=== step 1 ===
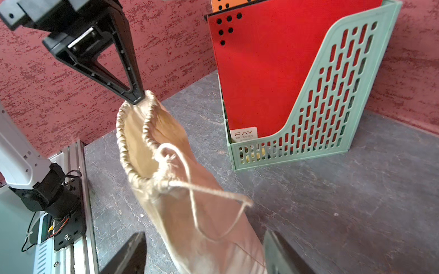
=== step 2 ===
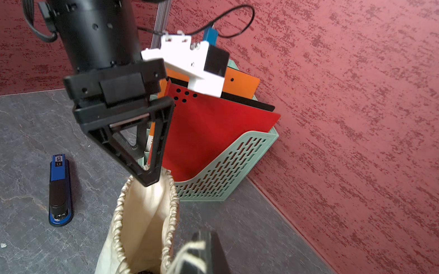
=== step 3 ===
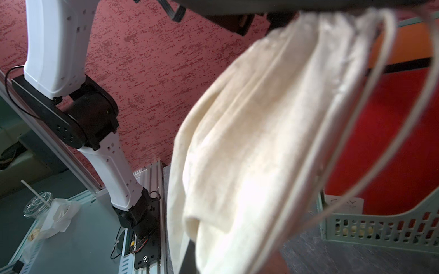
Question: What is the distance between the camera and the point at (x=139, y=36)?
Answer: About 23 in

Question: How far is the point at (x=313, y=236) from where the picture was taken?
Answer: About 17 in

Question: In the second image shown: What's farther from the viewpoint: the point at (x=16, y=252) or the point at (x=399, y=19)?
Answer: The point at (x=399, y=19)

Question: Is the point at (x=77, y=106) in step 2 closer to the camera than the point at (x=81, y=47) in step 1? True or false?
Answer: True

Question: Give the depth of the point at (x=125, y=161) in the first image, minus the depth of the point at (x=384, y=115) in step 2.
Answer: -12 in

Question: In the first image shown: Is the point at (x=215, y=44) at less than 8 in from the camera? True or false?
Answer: False

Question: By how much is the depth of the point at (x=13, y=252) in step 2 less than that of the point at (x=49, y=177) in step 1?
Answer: 3 in

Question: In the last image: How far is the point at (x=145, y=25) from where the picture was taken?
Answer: About 23 in

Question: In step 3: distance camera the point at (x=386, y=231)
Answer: About 14 in

